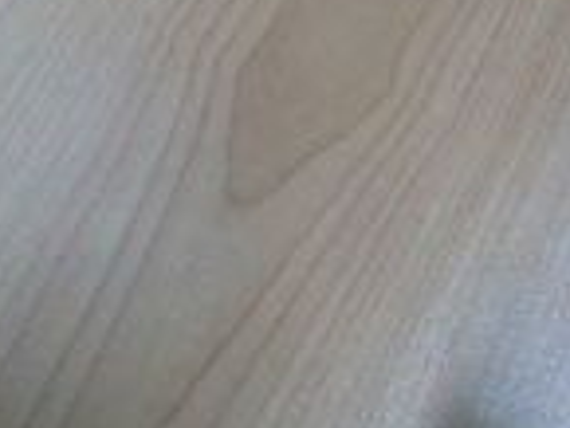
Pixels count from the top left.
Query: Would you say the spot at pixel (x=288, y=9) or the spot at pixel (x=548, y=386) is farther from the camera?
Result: The more distant is the spot at pixel (x=288, y=9).
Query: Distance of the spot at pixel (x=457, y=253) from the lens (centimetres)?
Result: It's about 13 centimeters away.
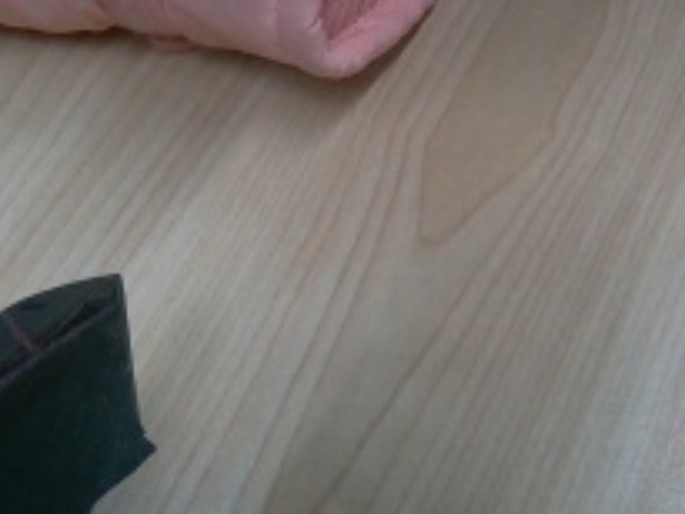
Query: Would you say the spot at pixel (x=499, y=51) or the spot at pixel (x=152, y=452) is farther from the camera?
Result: The more distant is the spot at pixel (x=499, y=51).
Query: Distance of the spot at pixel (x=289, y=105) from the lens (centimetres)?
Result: It's about 16 centimeters away.
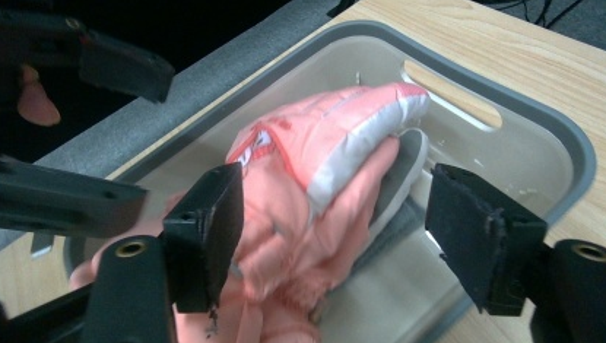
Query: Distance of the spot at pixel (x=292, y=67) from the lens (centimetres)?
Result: It's about 24 centimeters away.
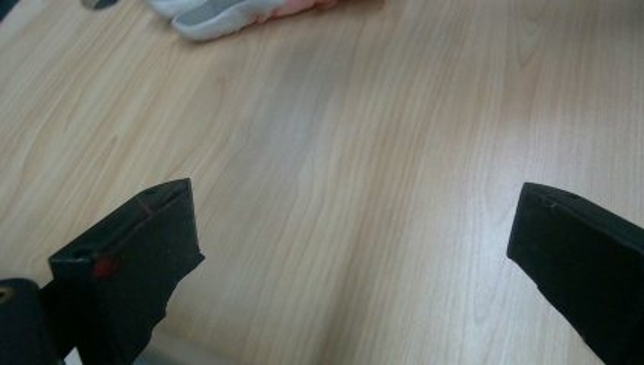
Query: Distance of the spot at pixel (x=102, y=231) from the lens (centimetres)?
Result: It's about 6 centimeters away.
